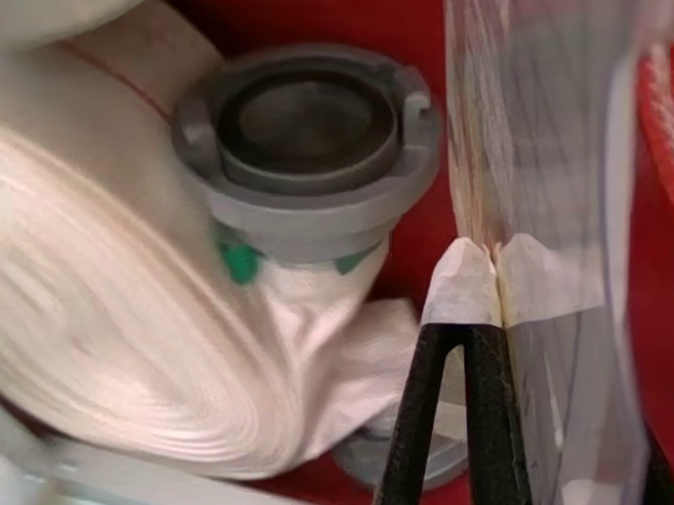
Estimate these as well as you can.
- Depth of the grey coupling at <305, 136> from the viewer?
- The distance between the lens and the grey coupling at <305, 136> is 315 mm.
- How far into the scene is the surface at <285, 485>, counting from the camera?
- The depth of the surface at <285, 485> is 475 mm.
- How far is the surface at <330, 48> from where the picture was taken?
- The distance from the camera to the surface at <330, 48> comes out to 348 mm.
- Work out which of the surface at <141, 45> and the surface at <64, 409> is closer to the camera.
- Of the surface at <141, 45> and the surface at <64, 409>, the shallower in depth is the surface at <141, 45>.
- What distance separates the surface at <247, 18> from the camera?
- The surface at <247, 18> is at a depth of 359 mm.
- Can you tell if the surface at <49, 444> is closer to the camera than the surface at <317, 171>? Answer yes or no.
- No
